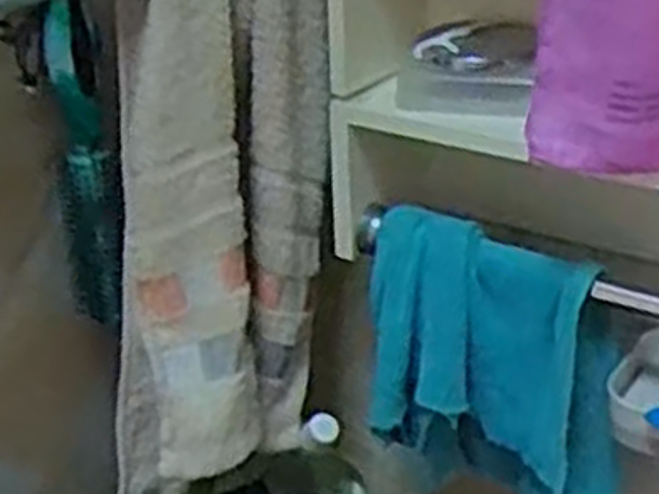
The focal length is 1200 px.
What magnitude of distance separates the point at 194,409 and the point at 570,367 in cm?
20.7

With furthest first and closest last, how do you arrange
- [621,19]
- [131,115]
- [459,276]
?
[459,276] → [131,115] → [621,19]

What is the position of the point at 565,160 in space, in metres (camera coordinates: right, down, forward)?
(0.113, -0.041, 0.571)

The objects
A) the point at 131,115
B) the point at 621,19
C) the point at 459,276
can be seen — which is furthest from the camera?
the point at 459,276

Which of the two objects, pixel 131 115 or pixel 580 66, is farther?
pixel 131 115

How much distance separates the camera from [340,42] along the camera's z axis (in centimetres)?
65.9

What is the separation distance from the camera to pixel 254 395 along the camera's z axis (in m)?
0.69

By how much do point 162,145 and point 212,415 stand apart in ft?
0.50

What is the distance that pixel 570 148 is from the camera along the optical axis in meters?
0.57

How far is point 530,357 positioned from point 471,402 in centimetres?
4.4

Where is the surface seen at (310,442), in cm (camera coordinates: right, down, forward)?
(-1.2, 12.1, 74.2)

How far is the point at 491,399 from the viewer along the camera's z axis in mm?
703

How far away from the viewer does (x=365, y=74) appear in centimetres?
66.4

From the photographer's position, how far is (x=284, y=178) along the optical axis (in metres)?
0.69

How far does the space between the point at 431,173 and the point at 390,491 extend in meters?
0.29

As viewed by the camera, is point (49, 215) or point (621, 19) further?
point (49, 215)

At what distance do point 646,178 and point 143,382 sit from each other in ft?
0.98

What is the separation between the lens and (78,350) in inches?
29.60

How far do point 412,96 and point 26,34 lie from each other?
21.2 centimetres

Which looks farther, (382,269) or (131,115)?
(382,269)

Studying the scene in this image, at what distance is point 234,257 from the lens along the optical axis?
649 millimetres

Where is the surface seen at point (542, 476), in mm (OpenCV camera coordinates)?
(124, 134, 698)

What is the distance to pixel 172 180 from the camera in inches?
24.49
